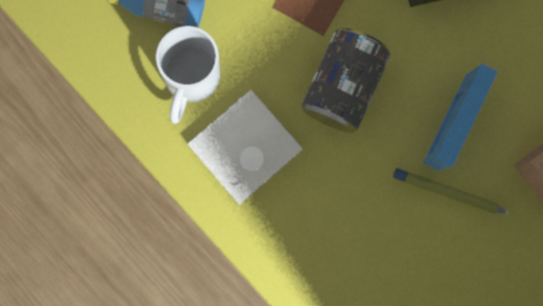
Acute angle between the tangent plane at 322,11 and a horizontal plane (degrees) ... 8
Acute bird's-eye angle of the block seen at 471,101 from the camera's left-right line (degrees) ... 63
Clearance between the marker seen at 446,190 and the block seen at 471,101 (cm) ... 1.5
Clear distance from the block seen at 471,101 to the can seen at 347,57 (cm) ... 9.3
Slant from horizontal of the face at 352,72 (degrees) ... 3
